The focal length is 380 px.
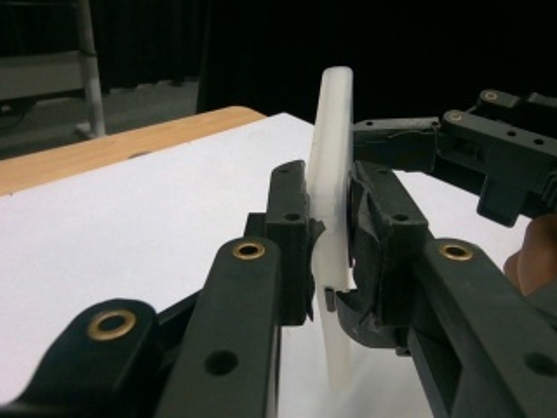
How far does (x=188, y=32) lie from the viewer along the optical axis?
2.402m

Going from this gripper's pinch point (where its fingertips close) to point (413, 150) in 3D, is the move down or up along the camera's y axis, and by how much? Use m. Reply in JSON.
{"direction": "up", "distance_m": 0.028}

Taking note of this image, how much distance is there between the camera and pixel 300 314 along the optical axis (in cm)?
8.7

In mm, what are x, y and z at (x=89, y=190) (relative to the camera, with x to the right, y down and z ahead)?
(-180, -18, 372)

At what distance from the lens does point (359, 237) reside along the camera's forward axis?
3.70 inches

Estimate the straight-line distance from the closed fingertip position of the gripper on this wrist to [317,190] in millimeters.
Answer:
11

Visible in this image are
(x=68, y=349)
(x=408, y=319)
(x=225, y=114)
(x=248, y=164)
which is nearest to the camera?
(x=68, y=349)

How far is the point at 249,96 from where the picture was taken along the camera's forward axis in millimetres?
1388

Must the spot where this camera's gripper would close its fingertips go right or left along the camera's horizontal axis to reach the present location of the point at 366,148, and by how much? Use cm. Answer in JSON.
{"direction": "right", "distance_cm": 2.3}

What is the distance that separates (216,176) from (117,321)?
37.0cm

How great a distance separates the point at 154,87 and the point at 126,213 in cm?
234.9

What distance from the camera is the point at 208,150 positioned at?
0.474m

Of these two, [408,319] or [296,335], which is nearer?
[408,319]

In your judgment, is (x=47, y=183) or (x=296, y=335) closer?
(x=296, y=335)

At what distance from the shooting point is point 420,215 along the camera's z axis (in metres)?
0.080

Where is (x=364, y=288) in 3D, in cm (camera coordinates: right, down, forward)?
(2.2, 2.0, 9.4)

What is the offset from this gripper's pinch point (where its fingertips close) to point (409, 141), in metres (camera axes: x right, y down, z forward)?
(0.041, -0.032, 0.052)

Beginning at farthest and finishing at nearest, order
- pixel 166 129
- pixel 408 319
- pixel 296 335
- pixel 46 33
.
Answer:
pixel 46 33 → pixel 166 129 → pixel 296 335 → pixel 408 319

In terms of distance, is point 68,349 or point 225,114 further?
point 225,114

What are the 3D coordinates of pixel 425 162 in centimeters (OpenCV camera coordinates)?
(6.7, -2.1, 16.9)

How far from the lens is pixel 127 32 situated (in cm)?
214.4

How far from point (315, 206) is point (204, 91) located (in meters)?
1.433

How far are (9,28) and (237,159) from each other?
1545 mm

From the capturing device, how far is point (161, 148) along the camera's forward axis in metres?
0.502

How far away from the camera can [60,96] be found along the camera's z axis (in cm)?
210.1

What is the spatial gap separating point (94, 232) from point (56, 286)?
0.202ft

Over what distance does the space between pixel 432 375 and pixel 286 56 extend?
1226 mm
